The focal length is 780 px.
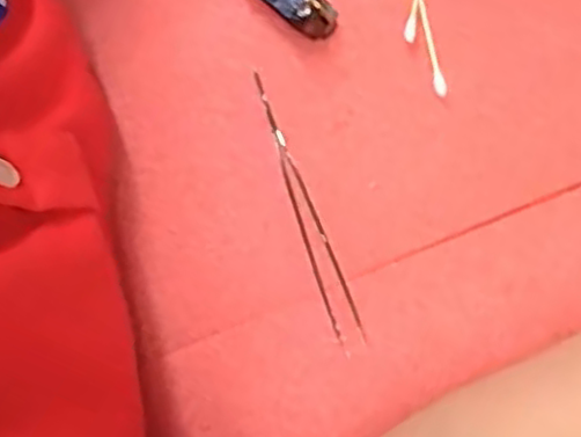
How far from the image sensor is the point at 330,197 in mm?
349

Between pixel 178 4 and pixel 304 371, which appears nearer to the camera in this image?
pixel 304 371

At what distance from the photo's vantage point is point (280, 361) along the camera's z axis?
13.46 inches

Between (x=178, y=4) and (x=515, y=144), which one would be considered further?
(x=178, y=4)

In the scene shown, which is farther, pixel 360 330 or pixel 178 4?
pixel 178 4

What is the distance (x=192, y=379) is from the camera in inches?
13.55

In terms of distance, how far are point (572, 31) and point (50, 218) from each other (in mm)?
237

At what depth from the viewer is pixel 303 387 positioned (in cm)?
33.8

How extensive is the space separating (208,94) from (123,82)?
42mm

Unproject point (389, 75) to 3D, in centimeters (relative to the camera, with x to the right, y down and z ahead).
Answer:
(4.6, -6.6, 35.6)

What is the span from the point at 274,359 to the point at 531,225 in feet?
0.409

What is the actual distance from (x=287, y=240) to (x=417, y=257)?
57 mm

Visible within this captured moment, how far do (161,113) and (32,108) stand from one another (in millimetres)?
89

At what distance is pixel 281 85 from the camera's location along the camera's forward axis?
36.1 centimetres

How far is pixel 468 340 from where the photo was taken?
0.329 m

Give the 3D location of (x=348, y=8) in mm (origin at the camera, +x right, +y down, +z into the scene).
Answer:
(27, -99, 363)

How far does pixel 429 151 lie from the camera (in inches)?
13.64

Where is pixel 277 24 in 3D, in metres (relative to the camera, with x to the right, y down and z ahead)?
(-0.006, -0.092, 0.368)

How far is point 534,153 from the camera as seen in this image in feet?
1.115

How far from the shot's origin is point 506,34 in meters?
0.351

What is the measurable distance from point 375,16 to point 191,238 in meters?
0.133
